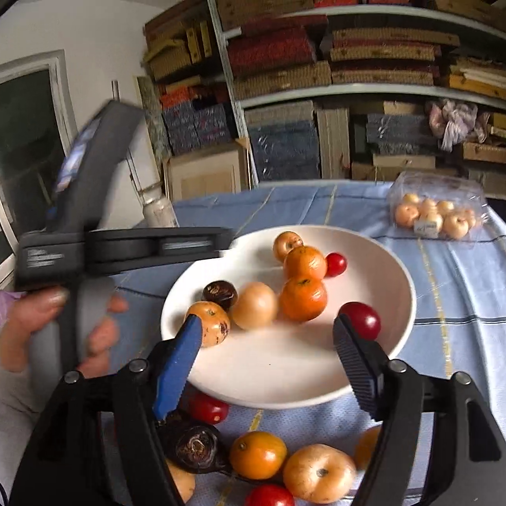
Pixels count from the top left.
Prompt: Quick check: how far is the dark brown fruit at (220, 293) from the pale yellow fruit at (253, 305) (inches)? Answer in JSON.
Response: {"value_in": 2.1}

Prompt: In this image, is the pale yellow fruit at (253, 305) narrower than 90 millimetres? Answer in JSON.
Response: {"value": true}

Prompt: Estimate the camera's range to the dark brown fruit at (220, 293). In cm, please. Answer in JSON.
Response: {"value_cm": 25.5}

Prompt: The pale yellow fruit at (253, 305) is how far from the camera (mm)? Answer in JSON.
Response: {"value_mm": 216}

